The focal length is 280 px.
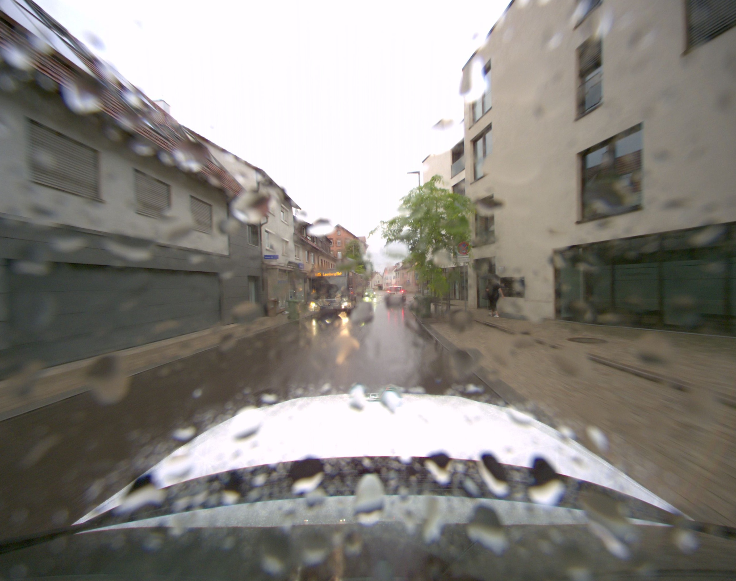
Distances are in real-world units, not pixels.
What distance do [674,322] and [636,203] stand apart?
3.85 metres

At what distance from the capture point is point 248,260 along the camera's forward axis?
14739 millimetres

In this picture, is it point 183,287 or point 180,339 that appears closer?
point 180,339

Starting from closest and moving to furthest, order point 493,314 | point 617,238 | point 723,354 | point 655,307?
point 723,354, point 655,307, point 617,238, point 493,314

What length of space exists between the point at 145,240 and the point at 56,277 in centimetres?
253

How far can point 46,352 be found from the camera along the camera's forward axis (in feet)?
18.9

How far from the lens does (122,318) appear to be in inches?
293

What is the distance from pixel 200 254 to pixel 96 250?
4.15 meters

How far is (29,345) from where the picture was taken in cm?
546

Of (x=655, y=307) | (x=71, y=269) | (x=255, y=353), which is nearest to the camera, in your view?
(x=71, y=269)

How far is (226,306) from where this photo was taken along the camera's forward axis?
41.0ft

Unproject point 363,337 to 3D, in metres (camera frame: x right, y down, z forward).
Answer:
(-0.31, 1.53, 8.84)

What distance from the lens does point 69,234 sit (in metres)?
6.09

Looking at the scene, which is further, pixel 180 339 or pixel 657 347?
pixel 180 339

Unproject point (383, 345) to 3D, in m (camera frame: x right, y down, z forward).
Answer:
(0.29, 1.52, 7.43)

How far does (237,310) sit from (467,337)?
10.8 meters

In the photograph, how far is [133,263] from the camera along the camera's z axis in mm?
7726

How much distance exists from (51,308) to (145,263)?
98.9 inches

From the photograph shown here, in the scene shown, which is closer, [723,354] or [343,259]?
[723,354]

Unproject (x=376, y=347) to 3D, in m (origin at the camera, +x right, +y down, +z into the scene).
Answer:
(0.08, 1.51, 7.24)

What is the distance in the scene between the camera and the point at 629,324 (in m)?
8.24

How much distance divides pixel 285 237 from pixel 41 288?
1681cm

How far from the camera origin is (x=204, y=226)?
11306 millimetres
